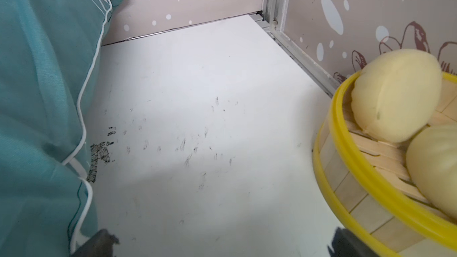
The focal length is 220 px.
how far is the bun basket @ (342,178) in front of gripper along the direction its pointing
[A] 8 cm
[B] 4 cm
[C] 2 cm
A
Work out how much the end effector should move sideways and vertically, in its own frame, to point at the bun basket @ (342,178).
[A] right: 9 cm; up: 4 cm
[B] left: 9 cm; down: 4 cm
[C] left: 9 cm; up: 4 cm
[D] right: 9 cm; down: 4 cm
D
